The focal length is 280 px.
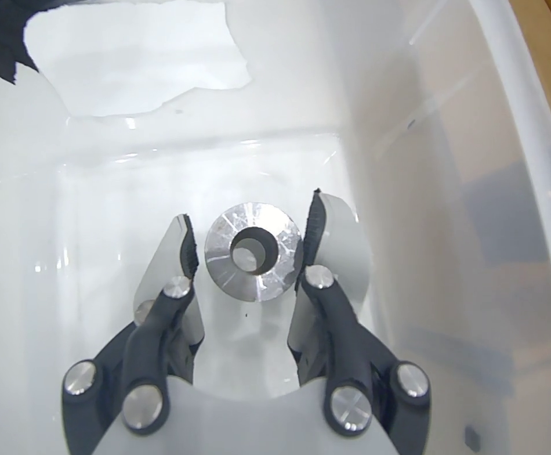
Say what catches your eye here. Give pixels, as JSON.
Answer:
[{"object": "clear bin", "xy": [512, 112]}, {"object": "metal ring", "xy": [252, 254]}]

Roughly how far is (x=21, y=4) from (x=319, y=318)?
0.119 meters

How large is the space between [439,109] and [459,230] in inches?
1.67

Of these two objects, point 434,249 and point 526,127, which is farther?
point 434,249

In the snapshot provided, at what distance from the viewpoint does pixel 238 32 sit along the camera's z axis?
0.088 metres

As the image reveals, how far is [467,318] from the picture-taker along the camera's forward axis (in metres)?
0.099

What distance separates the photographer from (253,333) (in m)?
0.149

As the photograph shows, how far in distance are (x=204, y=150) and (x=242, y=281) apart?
0.297 feet

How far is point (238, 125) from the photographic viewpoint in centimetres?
14.7

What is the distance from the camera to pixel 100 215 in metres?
0.147

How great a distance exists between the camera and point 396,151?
4.86 inches

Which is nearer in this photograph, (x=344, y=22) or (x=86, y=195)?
(x=344, y=22)

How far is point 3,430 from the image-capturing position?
0.125 metres

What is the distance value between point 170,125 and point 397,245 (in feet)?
0.416

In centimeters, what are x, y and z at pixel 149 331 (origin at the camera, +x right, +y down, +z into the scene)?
(-3.4, 2.8, 7.3)

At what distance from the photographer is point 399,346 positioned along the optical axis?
5.62 inches

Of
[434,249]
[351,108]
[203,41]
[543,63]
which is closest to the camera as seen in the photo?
[203,41]

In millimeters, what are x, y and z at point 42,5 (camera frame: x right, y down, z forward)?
(-64, -61, 65)
